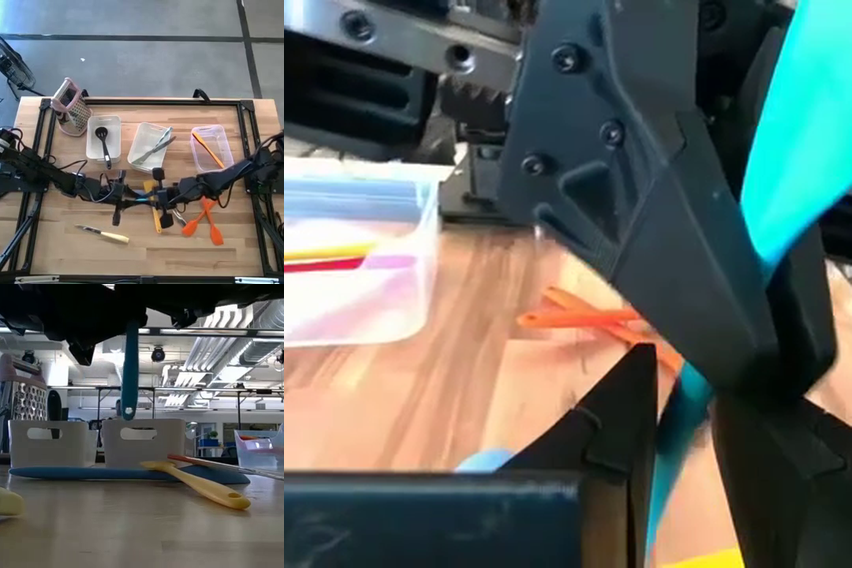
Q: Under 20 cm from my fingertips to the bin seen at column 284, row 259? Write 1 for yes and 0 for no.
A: 0
